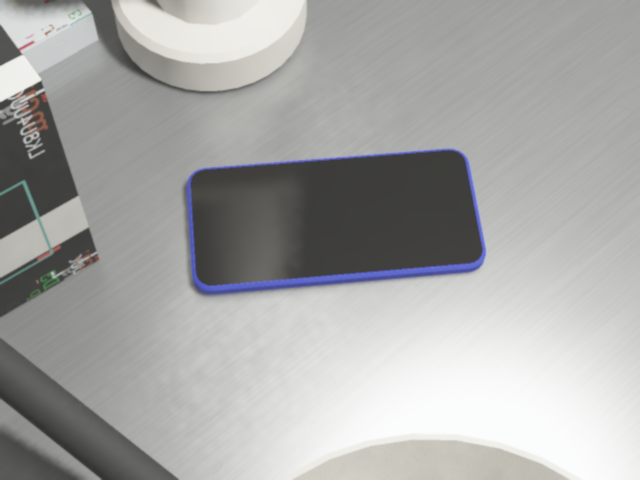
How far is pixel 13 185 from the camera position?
21.30 inches

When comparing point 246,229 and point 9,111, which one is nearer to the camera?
point 9,111

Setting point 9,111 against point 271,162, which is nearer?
point 9,111

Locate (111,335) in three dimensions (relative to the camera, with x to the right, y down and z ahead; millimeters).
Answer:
(-111, 51, 621)

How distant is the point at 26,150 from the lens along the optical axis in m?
0.527

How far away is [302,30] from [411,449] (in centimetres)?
28.1

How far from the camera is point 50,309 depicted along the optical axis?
0.628 metres

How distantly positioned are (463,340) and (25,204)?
237 millimetres

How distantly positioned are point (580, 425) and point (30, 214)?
0.973ft

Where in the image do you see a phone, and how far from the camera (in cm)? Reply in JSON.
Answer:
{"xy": [333, 221], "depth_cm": 64.7}

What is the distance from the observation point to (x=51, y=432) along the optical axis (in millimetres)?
536

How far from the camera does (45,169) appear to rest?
1.794 ft

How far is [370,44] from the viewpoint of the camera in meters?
0.716

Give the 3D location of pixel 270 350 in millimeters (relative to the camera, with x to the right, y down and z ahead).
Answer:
(-26, 58, 618)

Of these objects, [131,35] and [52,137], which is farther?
[131,35]

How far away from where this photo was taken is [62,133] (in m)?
0.681

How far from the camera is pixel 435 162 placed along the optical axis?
0.666m

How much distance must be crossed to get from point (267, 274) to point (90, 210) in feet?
0.360
